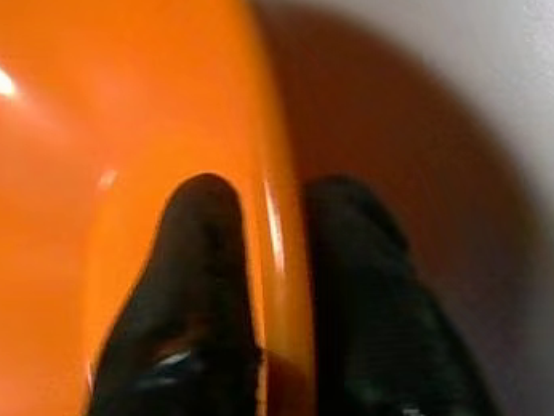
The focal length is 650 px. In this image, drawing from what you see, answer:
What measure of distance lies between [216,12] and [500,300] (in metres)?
0.069

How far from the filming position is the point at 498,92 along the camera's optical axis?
0.377 feet

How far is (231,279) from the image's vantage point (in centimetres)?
7.2

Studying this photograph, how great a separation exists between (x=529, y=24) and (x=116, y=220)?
0.122 m

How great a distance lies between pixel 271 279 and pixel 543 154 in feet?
0.204

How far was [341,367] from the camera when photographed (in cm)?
6.6

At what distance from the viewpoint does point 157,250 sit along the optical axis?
0.078 meters

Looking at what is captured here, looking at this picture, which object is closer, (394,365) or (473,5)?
(394,365)

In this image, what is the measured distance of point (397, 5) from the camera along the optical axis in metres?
0.130

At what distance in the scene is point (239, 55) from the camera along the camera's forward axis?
75mm

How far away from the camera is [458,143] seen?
12.0 cm

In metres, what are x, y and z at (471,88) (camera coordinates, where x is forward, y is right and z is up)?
(0.119, 0.035, 0.022)

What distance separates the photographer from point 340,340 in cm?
6.8

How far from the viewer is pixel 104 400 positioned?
0.066m

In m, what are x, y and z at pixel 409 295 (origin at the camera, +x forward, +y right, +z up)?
(0.071, 0.014, -0.009)

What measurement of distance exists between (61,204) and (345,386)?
152 mm

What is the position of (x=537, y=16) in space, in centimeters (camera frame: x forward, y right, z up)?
(11.1, 4.4, 3.2)

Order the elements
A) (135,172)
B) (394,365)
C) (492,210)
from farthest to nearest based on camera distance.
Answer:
(135,172), (492,210), (394,365)

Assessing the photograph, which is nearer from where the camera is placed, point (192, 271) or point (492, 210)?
point (192, 271)

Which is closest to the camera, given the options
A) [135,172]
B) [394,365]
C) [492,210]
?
[394,365]

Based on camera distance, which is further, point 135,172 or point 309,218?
point 135,172
